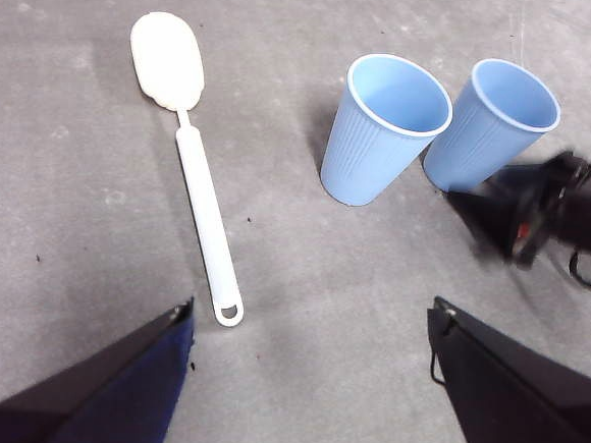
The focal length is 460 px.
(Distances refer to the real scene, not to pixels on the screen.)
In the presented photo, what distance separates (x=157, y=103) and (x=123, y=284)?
0.173m

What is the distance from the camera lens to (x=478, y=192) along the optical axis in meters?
0.423

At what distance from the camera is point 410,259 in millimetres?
392

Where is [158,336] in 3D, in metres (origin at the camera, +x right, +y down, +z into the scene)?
(-0.031, 0.026, 0.107)

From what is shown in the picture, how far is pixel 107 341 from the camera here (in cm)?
29.3

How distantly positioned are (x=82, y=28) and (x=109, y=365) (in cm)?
43.4

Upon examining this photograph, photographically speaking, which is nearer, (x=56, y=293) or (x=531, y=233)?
(x=56, y=293)

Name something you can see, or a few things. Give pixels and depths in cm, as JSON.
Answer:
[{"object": "brush", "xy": [198, 195], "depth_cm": 34.9}, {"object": "cup", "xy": [490, 124], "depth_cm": 36.4}]

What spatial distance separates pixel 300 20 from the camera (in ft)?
1.779

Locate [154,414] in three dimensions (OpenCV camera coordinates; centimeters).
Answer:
(-3.2, 4.4, 10.7)

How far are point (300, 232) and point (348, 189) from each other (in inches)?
2.18

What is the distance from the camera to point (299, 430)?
0.294 meters

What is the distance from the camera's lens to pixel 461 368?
0.110 m

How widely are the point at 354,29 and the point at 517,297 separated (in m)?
0.365

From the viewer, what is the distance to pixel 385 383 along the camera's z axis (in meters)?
0.325

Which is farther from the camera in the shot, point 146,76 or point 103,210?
point 146,76

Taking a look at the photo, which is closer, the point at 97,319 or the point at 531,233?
the point at 97,319

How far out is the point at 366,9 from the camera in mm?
596
